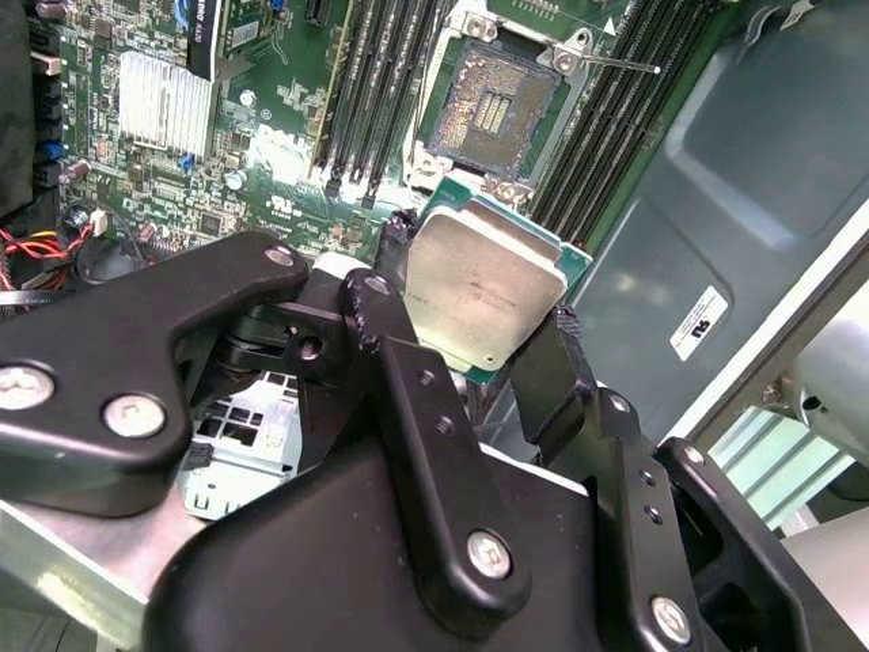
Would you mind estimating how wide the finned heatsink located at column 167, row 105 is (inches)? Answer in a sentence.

The width of the finned heatsink located at column 167, row 105 is 1.8 in.

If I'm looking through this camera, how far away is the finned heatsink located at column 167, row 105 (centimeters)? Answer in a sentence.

From the lens, the finned heatsink located at column 167, row 105 is about 27.0 cm away.

